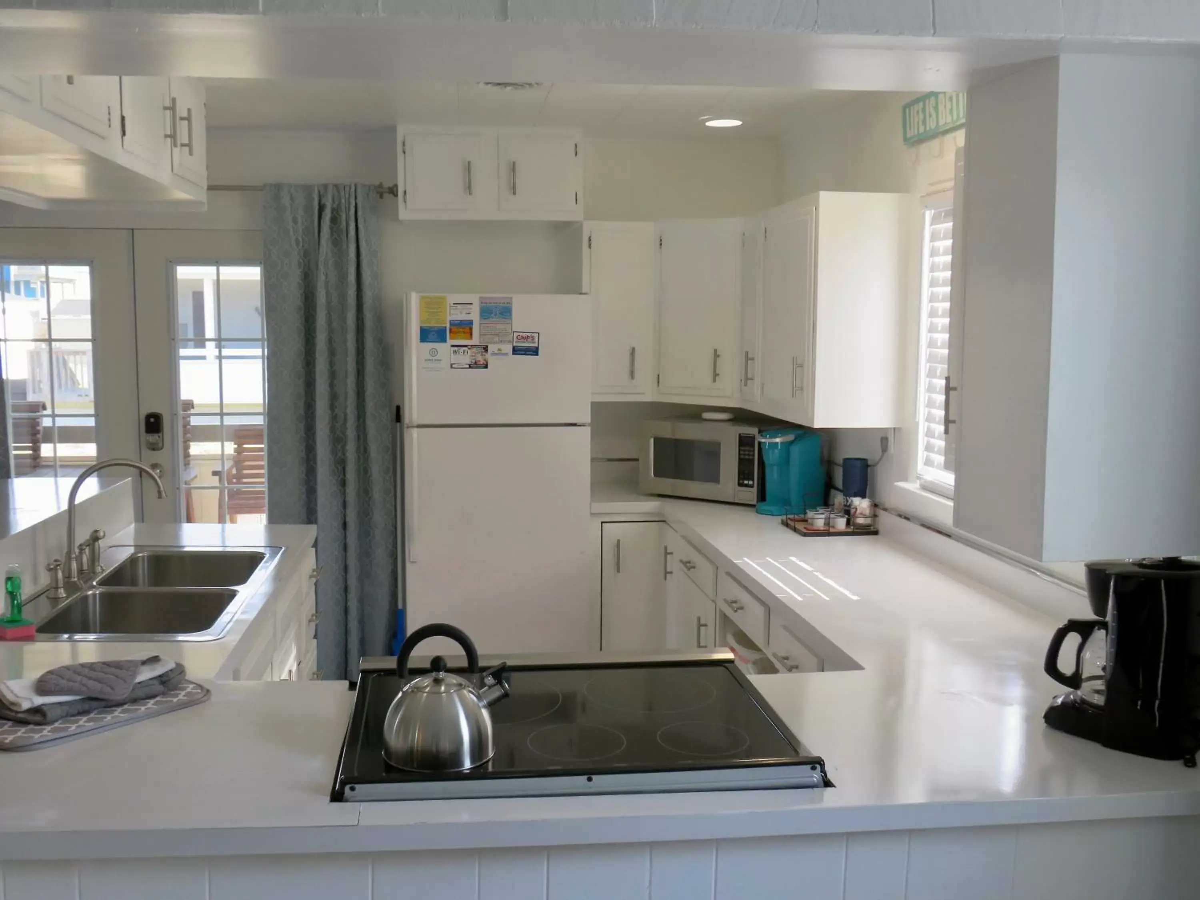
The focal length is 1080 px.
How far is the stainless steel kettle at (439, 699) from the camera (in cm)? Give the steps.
Opposite edges: (443, 622), (443, 772)
True span ≈ 21.8 cm
Span in pixels = 772 - 622 = 150 px
Depth = focal length * true span / span in pixels = 1080 * 21.8 / 150 = 157.0 cm
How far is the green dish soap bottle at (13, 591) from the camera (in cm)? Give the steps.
Opposite edges: (17, 565), (10, 624)
True span ≈ 12.6 cm
Span in pixels = sqrt((17 - 10)^2 + (624 - 565)^2) = 59 px
Depth = focal length * true span / span in pixels = 1080 * 12.6 / 59 = 230.6 cm
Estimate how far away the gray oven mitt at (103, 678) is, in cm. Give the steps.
Opposite edges: (35, 681), (172, 668)
True span ≈ 23.1 cm
Span in pixels = sqrt((172 - 35)^2 + (681 - 668)^2) = 138 px
Depth = focal length * true span / span in pixels = 1080 * 23.1 / 138 = 180.8 cm
